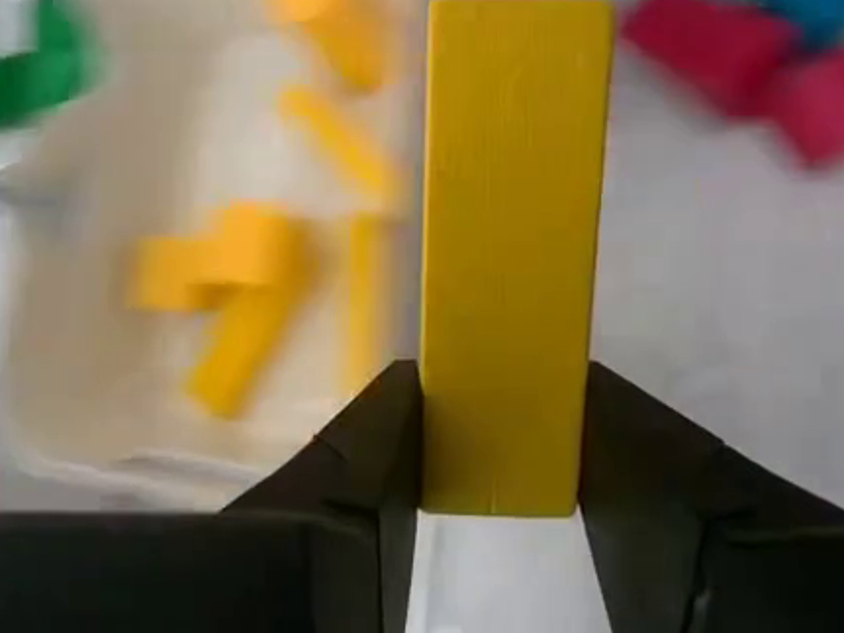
Is pulling the long yellow block @ column 519, row 46 to the right in the photo a way to move it away from the red rounded block @ column 719, row 44?
=> no
To push the red rounded block @ column 719, row 44 aside, should the gripper travel along the right or left part of the frame?
=> right
